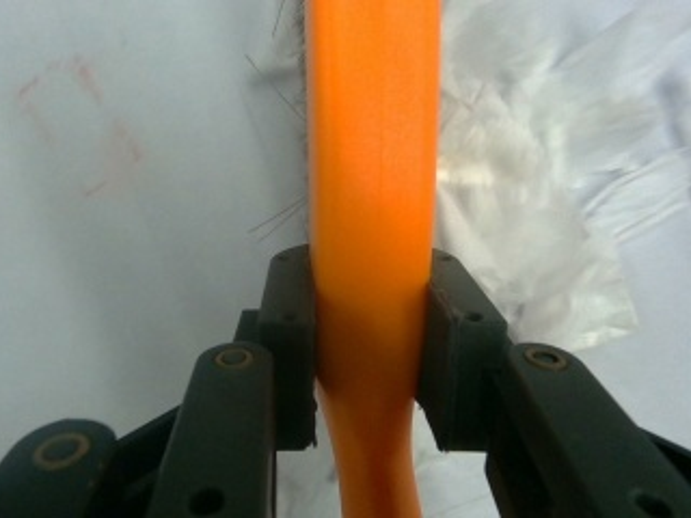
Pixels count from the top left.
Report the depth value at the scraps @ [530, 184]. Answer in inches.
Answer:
About 6.2 inches.
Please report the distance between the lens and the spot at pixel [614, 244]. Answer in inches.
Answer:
6.2 inches.
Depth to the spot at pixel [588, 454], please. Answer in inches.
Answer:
2.1 inches, roughly.
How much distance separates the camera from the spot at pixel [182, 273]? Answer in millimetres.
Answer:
It's about 155 millimetres away.
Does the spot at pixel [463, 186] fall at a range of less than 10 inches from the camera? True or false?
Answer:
true
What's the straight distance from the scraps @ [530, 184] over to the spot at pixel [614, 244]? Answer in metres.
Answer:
Around 0.033 metres, point to point.
